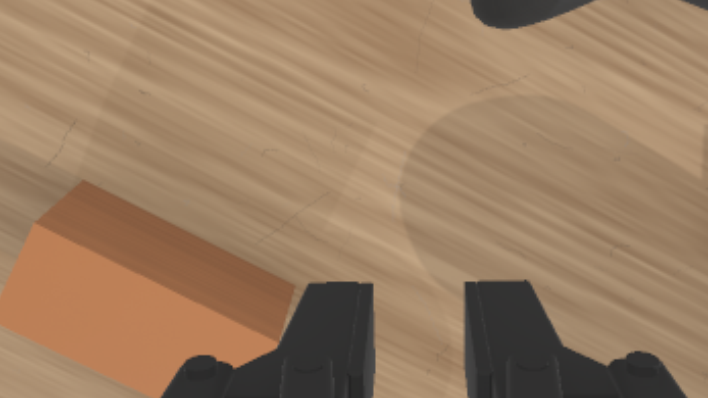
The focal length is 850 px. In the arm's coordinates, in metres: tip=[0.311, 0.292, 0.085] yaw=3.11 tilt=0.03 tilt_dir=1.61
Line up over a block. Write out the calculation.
Block: at (137, 292)
Spot straight below the gripper: (416, 187)
Offset right in the image ≈ -0.067 m
Offset up in the image ≈ -0.015 m
Image right, in the arm's axes = (cos(yaw), sin(yaw)) = (cos(3.11), sin(3.11)) = (-1.000, 0.032)
Image up, in the arm's axes = (-sin(yaw), cos(yaw)) = (-0.032, -1.000)
Move = offset right × image right + offset up × image up = -0.067 × (-1.000, 0.032) + (-0.015) × (-0.032, -1.000) = (0.067, 0.013) m
New position = tip + move = (0.311, 0.292) + (0.067, 0.013) = (0.378, 0.305) m
Distance to move = √(0.067² + 0.013²) = 0.068 m
Lined up before moving (within 0.02 m)? 0.068 ≥ 0.02, so no
